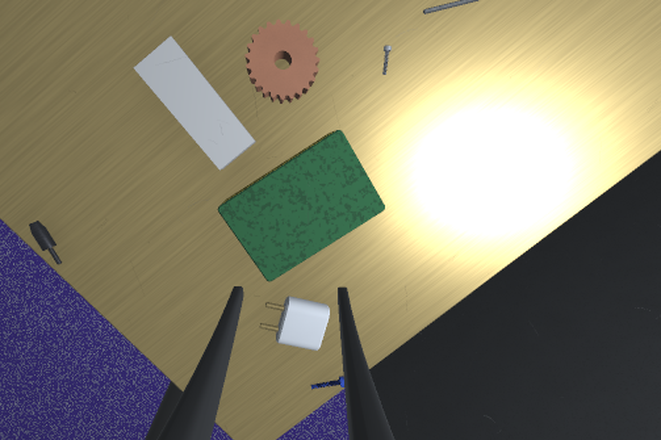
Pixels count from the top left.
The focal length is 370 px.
### Suppose you drive the end effector forward by 0.31 metres. Would you still come up short of the block at (195, 103)?
Nope.

### Suppose you drive the end effector forward by 0.4 metres. Would you still come up short of the driver bit at (447, 5)?
Nope.

### Suppose you drive the end effector forward by 0.2 metres. Would you still come up short of the gear at (283, 49)?
Nope.

### Suppose you drive the end effector forward by 0.04 metres. Would you still come up short of the bolt at (330, 384)?
Yep.

### Suppose you drive the end effector forward by 0.26 metres. Would you still come up short of the bolt at (387, 54)?
Nope.

